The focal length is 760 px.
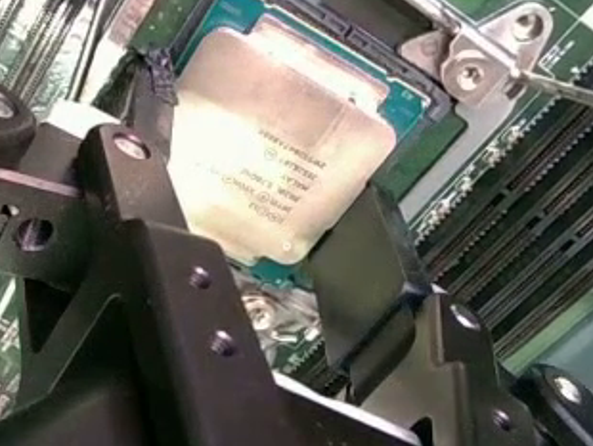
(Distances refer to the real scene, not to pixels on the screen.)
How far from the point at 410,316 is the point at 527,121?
5.6cm

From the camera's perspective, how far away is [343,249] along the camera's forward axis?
153 mm

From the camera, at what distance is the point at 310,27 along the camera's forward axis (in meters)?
0.139

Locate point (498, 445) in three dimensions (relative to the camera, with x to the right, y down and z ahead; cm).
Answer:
(2.4, 2.7, 9.5)

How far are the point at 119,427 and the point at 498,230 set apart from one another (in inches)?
4.62

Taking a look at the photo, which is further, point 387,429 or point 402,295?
point 402,295

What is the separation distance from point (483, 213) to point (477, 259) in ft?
0.041

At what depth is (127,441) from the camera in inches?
2.80

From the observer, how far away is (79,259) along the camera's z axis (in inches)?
4.31

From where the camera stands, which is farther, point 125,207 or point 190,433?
point 125,207

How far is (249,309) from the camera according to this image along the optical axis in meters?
0.172

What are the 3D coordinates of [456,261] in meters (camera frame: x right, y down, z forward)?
(0.035, 0.009, 0.175)

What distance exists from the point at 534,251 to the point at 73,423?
12.8 centimetres

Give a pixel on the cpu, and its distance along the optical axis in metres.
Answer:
[280,144], 0.148 metres

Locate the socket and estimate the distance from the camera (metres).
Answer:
[448, 121], 0.157 metres

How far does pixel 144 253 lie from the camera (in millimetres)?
87

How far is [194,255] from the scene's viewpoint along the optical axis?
9.1 cm

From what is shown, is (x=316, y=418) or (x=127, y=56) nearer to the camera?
(x=316, y=418)

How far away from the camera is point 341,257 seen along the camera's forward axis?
0.153 metres
